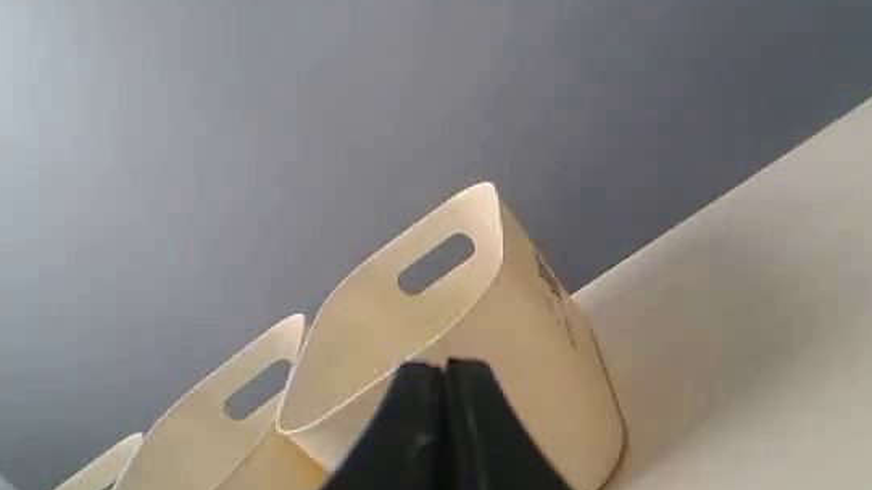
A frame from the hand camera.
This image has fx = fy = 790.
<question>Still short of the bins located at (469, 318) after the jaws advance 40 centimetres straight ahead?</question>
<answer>No.</answer>
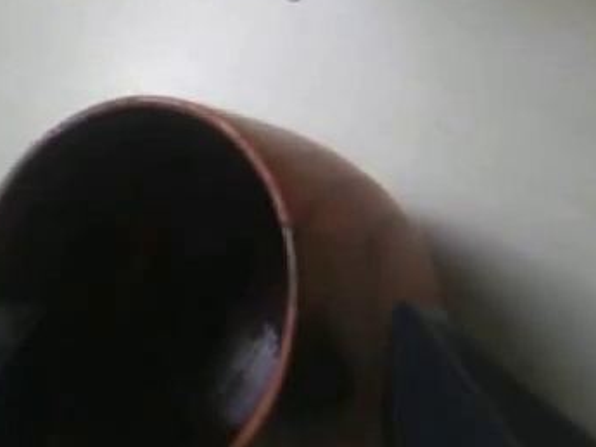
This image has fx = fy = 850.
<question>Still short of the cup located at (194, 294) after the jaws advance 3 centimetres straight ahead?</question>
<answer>Yes.</answer>
